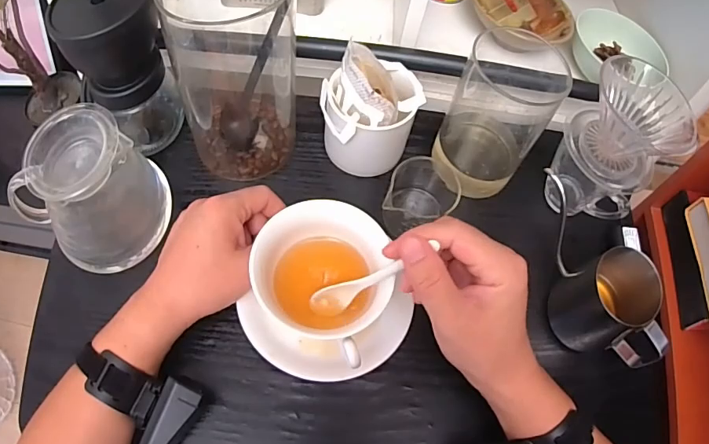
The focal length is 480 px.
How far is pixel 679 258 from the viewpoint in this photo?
51.7 cm

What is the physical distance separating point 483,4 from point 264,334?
0.42 meters

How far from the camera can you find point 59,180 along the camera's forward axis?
334mm

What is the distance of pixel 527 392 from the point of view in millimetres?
303

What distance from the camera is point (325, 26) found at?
514 millimetres

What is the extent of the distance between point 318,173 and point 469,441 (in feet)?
0.92

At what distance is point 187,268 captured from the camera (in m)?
0.34

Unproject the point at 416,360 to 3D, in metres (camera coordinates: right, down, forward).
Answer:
(0.051, 0.118, 0.395)

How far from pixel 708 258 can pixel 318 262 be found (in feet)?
1.49

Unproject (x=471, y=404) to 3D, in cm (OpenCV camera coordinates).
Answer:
(9.6, 15.4, 37.6)

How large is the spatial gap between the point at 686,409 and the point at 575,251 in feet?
0.89

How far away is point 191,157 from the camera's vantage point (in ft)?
1.49

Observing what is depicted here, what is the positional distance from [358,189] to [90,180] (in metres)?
0.25

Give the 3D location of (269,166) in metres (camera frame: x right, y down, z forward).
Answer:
(-0.080, -0.052, 0.447)

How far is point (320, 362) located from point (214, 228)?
130 mm

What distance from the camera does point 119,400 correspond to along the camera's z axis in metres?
0.30

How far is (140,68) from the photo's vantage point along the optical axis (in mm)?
368

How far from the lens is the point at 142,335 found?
0.32 metres
